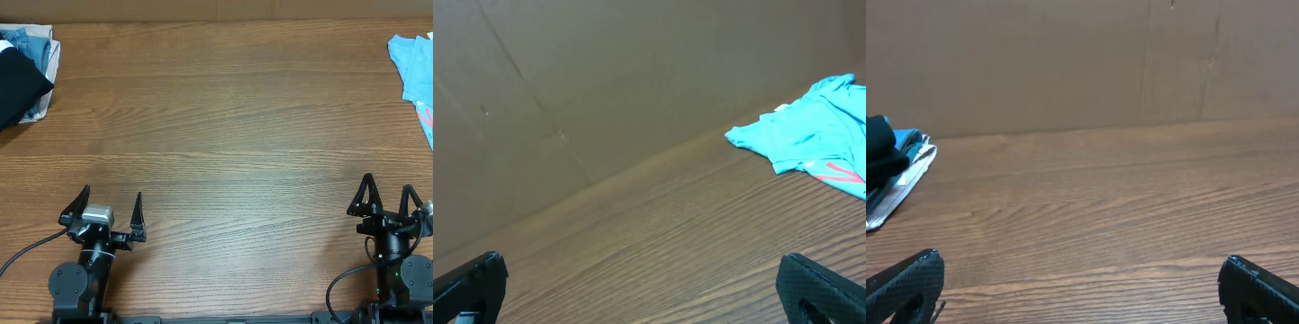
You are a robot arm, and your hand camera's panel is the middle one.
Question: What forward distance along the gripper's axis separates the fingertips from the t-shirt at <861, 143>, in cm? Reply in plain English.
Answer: In the gripper's forward direction, the gap from the tips to the t-shirt at <861, 143> measures 28.2 centimetres.

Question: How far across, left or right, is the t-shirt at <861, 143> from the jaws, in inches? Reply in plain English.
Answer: For the fingers to line up with the t-shirt at <861, 143>, the hand should shift 11.1 inches right.

